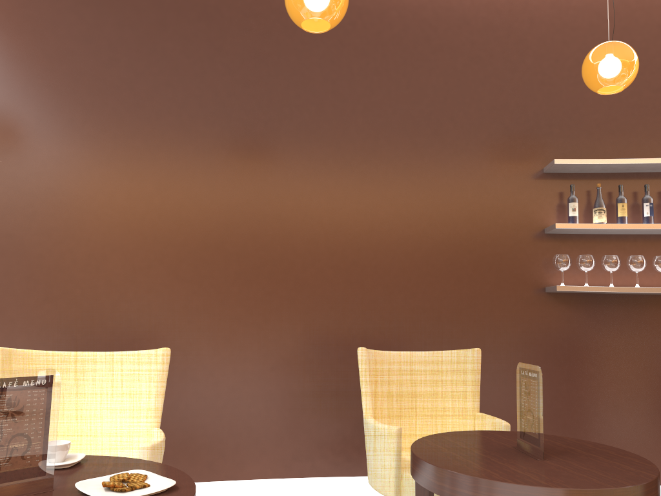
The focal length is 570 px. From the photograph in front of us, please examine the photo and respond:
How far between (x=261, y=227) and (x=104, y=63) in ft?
4.82

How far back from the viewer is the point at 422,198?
4.12 meters

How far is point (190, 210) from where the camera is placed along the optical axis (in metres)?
3.79

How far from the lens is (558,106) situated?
4.21m

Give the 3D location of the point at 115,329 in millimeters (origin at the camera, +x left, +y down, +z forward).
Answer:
(1344, 507, 3584)

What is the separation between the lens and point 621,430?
12.8 feet

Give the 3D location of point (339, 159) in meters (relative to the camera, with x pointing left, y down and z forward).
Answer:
(-0.07, -0.63, 4.07)

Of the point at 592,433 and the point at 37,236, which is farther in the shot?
the point at 592,433

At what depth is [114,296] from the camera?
360cm

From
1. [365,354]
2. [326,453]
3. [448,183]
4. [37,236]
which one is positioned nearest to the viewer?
[365,354]

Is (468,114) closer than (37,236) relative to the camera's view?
No

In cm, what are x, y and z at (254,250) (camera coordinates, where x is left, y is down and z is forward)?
(52, 2, 388)

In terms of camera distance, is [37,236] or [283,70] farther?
[283,70]

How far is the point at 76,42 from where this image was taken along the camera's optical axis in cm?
368

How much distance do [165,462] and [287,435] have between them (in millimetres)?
784

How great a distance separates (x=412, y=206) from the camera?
411 centimetres

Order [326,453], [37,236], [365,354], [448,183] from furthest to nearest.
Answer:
1. [448,183]
2. [326,453]
3. [37,236]
4. [365,354]

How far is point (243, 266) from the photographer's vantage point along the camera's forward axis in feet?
12.6

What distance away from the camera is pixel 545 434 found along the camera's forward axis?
8.32 ft

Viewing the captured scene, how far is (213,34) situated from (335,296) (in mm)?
1996

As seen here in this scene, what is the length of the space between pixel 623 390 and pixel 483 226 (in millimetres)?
1471

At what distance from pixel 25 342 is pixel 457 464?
2.68m

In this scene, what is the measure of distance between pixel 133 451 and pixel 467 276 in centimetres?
252
